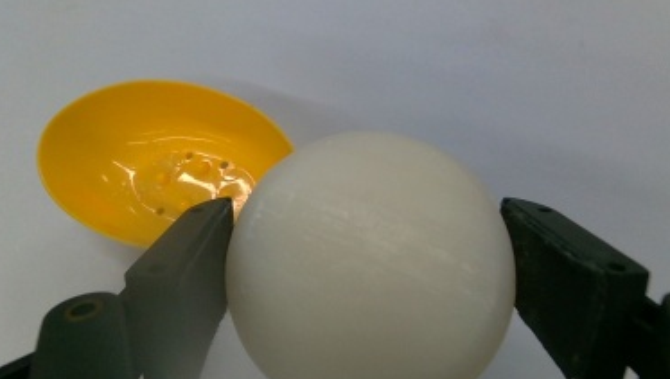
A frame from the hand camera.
How far does the camera sit from the spot at pixel (320, 200)? Round it.
8 cm
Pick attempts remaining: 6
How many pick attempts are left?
6 pick attempts
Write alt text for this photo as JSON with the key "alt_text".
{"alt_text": "A pale round object between two dark gripper fingers, with a shiny yellow bowl behind it on a white surface."}
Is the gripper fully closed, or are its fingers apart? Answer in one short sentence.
The gripper's fingers are apart, with an object between them.
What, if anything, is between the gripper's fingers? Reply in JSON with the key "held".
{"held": "a smooth, off-white round object"}
Check whether the distance from the camera to the orange bowl located at (153, 166) exceeds 13 cm. (Y/N)
Y
Where along the depth axis is the cream ball located at (369, 279), counting from the camera? Round it.
8 cm
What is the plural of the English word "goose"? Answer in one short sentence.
The plural of "goose" is "geese".
